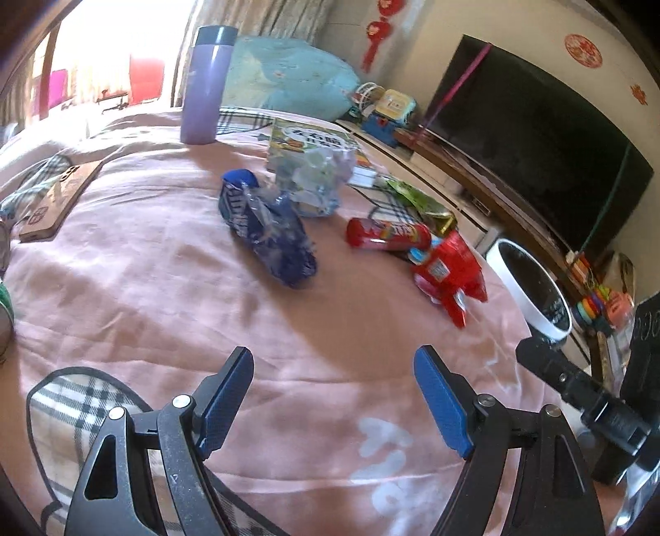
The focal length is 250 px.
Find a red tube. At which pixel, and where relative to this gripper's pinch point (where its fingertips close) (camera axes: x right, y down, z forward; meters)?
(388, 237), offset (0.064, -0.087, 0.161)

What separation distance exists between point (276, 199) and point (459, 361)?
0.796 ft

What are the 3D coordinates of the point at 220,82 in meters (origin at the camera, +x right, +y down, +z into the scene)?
(-0.182, -0.322, 0.286)

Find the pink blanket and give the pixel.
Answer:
(165,289)

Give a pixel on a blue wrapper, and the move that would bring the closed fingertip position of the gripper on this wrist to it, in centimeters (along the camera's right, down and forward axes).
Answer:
[268, 235], offset (-5.6, -7.5, 8.3)

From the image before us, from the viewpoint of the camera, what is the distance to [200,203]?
0.857 ft

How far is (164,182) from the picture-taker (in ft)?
0.875

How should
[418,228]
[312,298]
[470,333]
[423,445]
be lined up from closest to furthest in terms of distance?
[423,445] → [312,298] → [470,333] → [418,228]

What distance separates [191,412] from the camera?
0.216 feet

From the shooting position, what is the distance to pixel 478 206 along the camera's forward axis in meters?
1.130

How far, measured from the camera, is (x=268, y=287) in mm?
219

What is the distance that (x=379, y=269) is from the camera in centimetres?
28.4

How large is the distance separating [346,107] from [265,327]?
5.680 feet

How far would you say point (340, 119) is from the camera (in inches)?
59.11

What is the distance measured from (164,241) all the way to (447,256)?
286 mm

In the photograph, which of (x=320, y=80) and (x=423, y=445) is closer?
(x=423, y=445)

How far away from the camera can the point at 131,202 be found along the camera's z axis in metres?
0.224

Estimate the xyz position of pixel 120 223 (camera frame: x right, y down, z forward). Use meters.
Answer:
(-0.233, -0.064, 0.201)

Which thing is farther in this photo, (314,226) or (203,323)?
(314,226)

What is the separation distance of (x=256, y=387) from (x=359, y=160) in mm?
404
